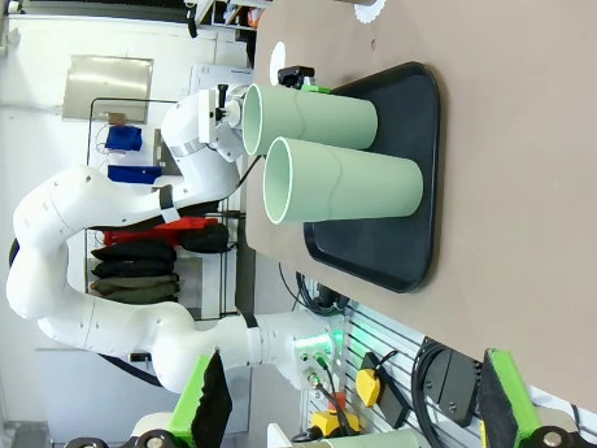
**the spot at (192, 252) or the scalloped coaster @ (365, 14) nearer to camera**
The scalloped coaster @ (365, 14).

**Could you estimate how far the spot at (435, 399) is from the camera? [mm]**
670 millimeters.

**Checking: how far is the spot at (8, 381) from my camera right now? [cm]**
383.6 centimeters.

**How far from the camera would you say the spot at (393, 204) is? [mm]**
492 millimeters.

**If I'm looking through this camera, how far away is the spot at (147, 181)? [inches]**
156.4 inches.

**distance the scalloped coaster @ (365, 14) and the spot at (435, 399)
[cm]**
58.6 centimeters.

